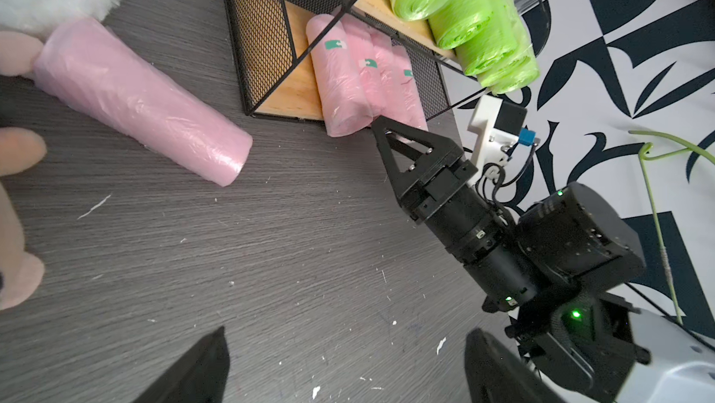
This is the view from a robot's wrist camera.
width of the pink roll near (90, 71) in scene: 4.9 cm
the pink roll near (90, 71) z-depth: 18.3 cm
